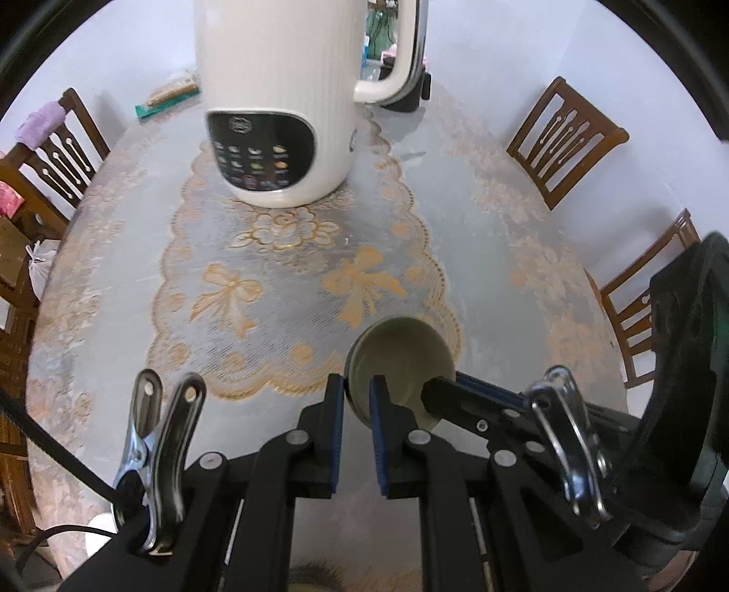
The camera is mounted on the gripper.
What distance separates the point at 463,277 from the camera? Use a full sentence. Answer: Along the camera's viewing axis, the point at 463,277 is 27.8 centimeters out.
Can you tell how far the point at 222,326 is from the camera? Use a full sentence. Answer: The distance between the lens and the point at 222,326 is 23.1 centimeters.
How much distance separates the camera from the point at 276,135? Use a full sentence. Answer: Relative to the camera, the point at 276,135 sits at a depth of 19.2 centimeters.
Need depth of the point at 541,181 from the camera. Use a full sentence. Answer: Looking through the camera, the point at 541,181 is about 80.7 centimeters away.
what is distance between the point at 130,303 and the point at 276,135
Use a full sentence. Answer: Measured in 3D, the distance from the point at 130,303 to the point at 276,135 is 22.4 centimeters.
I'm checking: the point at 130,303 further than 38 centimeters from the camera? Answer: No.
